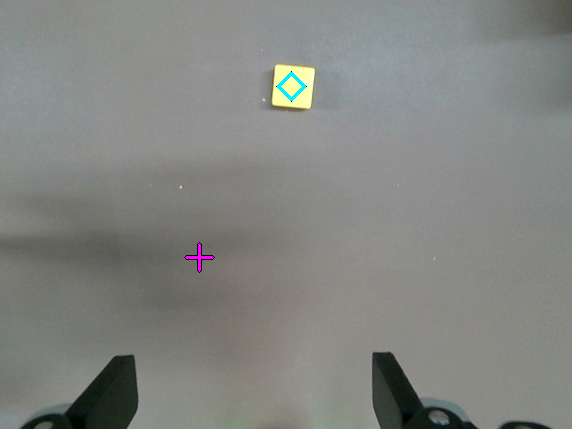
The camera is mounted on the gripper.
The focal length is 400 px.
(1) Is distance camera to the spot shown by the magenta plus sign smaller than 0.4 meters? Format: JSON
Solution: {"result": false}
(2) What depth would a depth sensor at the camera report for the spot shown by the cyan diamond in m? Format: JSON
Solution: {"result_m": 0.499}
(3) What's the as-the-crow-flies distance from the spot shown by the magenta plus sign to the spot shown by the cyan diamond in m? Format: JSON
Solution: {"result_m": 0.287}
